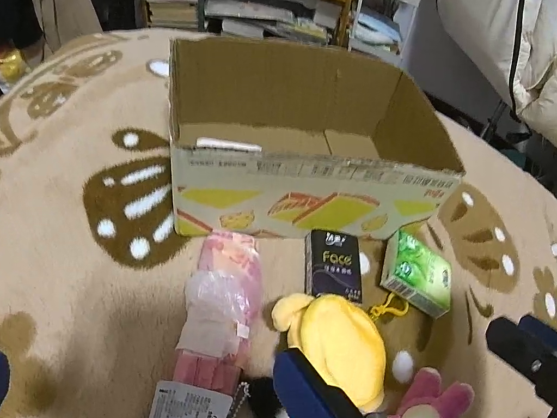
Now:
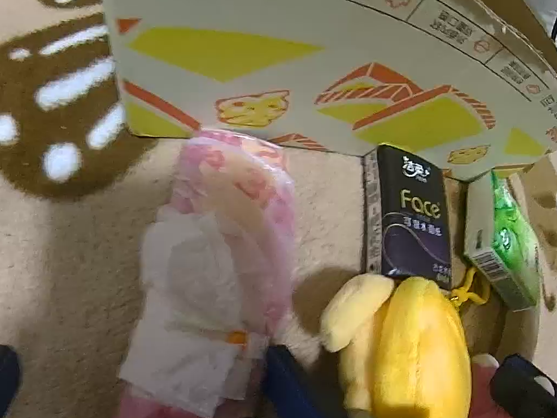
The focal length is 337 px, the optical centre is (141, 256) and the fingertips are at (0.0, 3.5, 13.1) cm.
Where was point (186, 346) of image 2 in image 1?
[209, 329]
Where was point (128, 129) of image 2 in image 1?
[175, 231]
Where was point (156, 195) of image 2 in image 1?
[191, 264]
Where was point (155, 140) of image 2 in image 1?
[189, 237]
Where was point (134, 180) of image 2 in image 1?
[179, 257]
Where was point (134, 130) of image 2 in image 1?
[179, 232]
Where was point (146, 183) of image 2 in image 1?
[185, 259]
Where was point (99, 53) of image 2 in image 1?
[156, 185]
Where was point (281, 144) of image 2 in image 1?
[255, 236]
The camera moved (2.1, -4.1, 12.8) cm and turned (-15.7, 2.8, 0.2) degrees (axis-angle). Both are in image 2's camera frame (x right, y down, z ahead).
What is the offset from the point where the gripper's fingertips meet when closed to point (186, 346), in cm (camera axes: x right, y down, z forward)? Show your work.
Same point in image 1: (209, 329)
Lens distortion: small
Without the rotation = (209, 329) rotated by (15.7, -2.8, -0.2) degrees = (191, 235)
Shift in y = 235 - 346 = -111 px
Pixels from centre = 235 - 256 = -21 px
Depth = (focal length × move down - pixels from centre × move ahead) / shift = (337 × (-4.1) - (-21) × 12.8) / (-111) = (-1381.7 - (-268.8)) / (-111) = -1112.9 / (-111) = 10.0 cm
Right of the camera = (x - centre x) × depth / focal length = (186 - 141) × 10.0 / 337 = 1.3 cm
Down from the camera = (y - centre y) × depth / focal length = (346 - 256) × 10.0 / 337 = 2.7 cm
From the fingertips = (right, down, depth) - fingertips = (1.3, 2.7, 10.0) - (0.0, 3.5, 13.1) = (1.3, -0.8, -3.1) cm
Would closing now pinch that exact spot? maybe
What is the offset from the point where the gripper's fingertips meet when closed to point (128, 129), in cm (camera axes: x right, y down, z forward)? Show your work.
Same point in image 1: (175, 231)
Lens distortion: small
Without the rotation = (175, 231) rotated by (15.7, -2.8, -0.2) degrees = (160, 134)
Shift in x = 160 - 128 = 32 px
Pixels from centre = 160 - 141 = 19 px
Depth = (focal length × move right - pixels from centre × move ahead) / shift = (337 × 2.1 - 19 × 12.8) / 32 = (707.7 - 243.2) / 32 = 464.5 / 32 = 14.5 cm
Right of the camera ≈ -0.6 cm
Down from the camera ≈ -5.8 cm
From the fingertips = (right, down, depth) - fingertips = (-0.6, -5.8, 14.5) - (0.0, 3.5, 13.1) = (-0.6, -9.3, 1.4) cm
Would closing now pinch that exact spot? no
